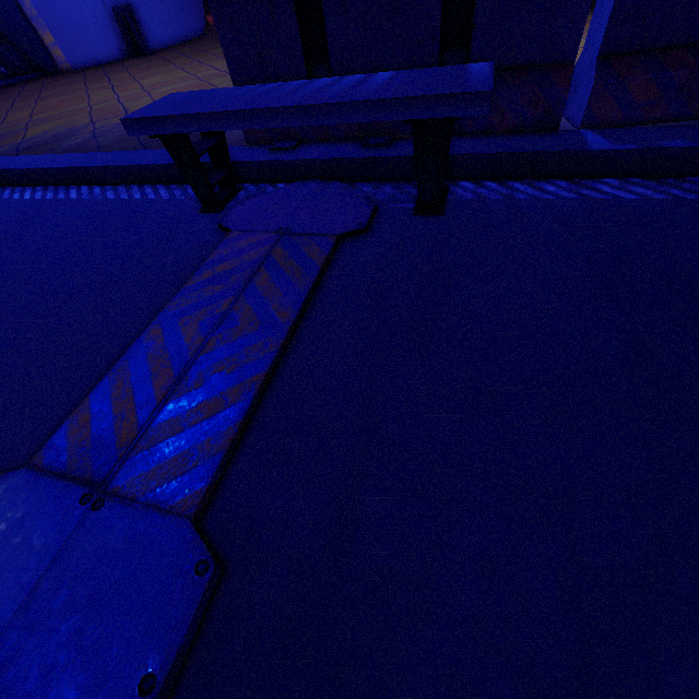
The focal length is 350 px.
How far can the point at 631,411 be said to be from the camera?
1.20 metres

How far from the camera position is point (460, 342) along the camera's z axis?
1494 millimetres

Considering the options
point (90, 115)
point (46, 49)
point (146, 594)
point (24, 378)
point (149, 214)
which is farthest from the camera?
point (46, 49)

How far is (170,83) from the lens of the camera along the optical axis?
5922 millimetres

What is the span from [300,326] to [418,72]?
1631 mm

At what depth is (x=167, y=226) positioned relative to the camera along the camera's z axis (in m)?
2.58

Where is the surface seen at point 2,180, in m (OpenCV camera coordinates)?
(-3.66, -1.78, 3.69)

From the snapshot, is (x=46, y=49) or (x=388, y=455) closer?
(x=388, y=455)

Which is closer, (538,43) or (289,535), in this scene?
(289,535)

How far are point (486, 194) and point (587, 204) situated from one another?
0.58m

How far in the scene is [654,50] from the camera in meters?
2.20

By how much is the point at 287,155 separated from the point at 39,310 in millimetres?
2037

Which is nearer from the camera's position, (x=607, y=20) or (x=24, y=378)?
(x=24, y=378)

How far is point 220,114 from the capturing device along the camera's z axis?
2.01m

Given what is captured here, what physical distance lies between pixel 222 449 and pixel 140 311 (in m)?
1.12

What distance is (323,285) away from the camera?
1876 mm

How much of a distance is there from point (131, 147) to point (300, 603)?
447 cm

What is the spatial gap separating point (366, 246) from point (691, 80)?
2.37 meters

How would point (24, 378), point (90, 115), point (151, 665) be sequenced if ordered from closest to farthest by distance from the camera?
point (151, 665), point (24, 378), point (90, 115)

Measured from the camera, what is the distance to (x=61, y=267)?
238cm

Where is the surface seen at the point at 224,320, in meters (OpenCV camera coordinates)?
(-0.62, -0.14, 1.75)

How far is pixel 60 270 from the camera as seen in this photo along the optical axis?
235 cm

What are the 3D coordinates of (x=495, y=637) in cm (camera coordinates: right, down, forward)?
(36, 71, 86)
